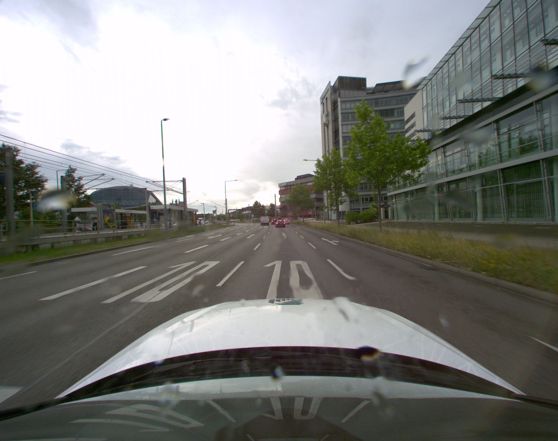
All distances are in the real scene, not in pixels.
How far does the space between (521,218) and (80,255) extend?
27.4m

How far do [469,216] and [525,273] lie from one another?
68.2ft

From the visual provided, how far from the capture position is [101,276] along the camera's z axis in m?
6.06

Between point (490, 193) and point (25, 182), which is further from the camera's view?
point (25, 182)

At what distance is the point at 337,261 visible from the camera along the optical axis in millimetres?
7684

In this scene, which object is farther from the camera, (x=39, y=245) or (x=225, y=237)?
(x=225, y=237)

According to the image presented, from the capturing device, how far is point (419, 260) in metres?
7.38

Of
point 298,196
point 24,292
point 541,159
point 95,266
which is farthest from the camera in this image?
point 298,196

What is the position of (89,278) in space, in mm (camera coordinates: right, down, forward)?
(-5499, 1652, 5925)

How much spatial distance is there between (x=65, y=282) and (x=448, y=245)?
39.1 feet

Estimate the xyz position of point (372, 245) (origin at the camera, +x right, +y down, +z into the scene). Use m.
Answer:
(5.02, 1.46, 11.73)

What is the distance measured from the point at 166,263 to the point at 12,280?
12.6ft

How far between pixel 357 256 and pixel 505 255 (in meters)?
4.32

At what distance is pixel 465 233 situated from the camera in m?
12.8

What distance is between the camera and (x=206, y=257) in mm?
8930

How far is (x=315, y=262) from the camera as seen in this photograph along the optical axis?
25.1 feet

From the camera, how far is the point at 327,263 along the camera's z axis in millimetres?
7410

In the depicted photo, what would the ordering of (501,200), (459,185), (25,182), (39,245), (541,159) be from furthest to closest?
(25,182) > (459,185) > (501,200) > (541,159) > (39,245)

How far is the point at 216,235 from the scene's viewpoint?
23286 mm

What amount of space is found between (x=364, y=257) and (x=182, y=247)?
404 inches

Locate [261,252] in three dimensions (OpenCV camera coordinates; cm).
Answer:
(-103, 159, 1021)

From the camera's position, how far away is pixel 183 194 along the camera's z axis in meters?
28.0
